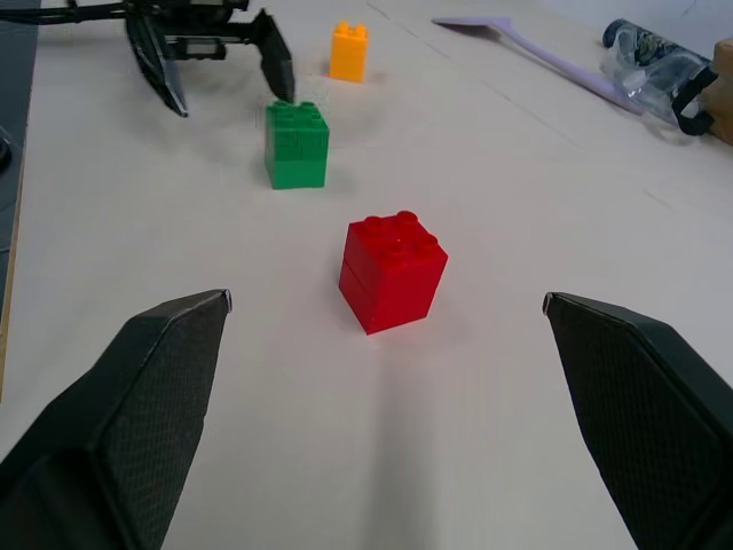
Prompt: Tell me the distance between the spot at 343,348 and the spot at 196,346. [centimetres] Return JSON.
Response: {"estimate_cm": 10.3}

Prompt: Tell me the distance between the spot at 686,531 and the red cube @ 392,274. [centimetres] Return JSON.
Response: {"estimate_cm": 11.9}

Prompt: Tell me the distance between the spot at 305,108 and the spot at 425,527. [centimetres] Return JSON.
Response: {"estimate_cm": 21.0}

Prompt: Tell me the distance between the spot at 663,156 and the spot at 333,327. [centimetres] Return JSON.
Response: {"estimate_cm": 35.6}

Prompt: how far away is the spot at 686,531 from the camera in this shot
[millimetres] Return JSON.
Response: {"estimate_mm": 59}

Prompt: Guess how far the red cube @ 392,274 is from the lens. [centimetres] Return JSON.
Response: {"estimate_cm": 16.9}

